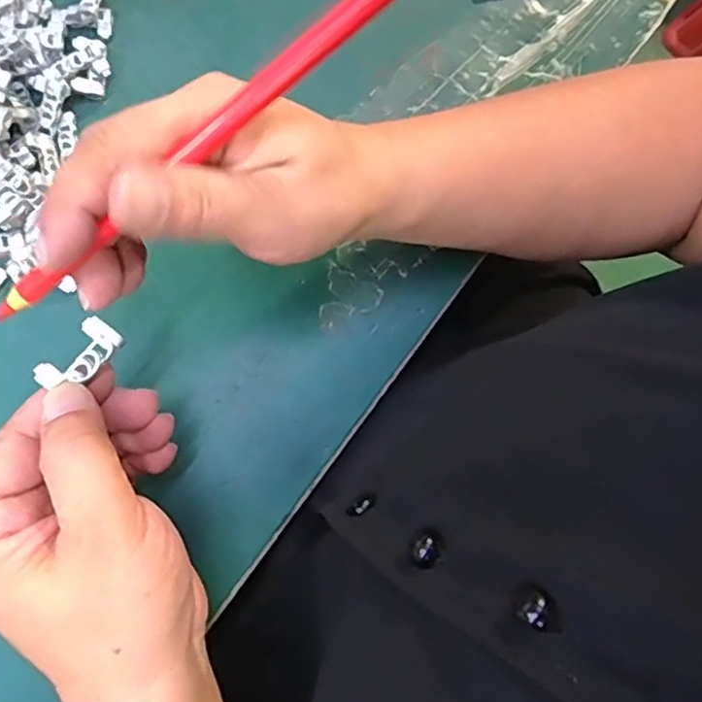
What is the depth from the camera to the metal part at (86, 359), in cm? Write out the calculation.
Edges: (45, 389), (111, 326)
Real span across the line of sight ~ 3.3 cm
Apparent span = sqrt((111 - 45)**2 + (389 - 326)**2) = 91 px
Focal length ~ 620 px
Depth = focal length * real span / apparent span = 620 * 3.3 / 91 = 22.5 cm
